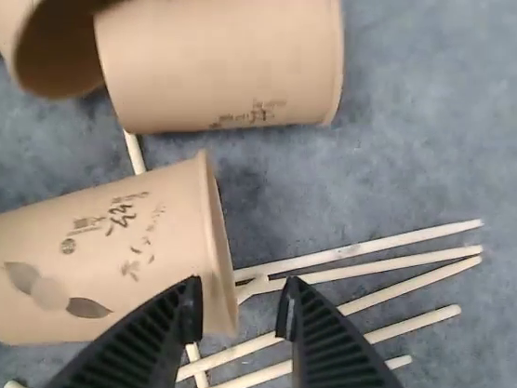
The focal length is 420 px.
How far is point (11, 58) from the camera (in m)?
0.159
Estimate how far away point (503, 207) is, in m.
0.234
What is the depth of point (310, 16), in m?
0.150
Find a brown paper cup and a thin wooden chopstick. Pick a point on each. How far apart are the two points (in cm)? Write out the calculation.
Brown paper cup: pixel (188, 64), depth ≈ 16.5 cm
Thin wooden chopstick: pixel (389, 242), depth ≈ 21.9 cm
Difference in the image plane ≈ 12.2 cm
Depth difference = 21.9 − 16.5 = 5.4 cm
Straight-line distance = √(difference in the image plane² + depth difference²) = √(12.2² + 5.4²) = 13.3 cm
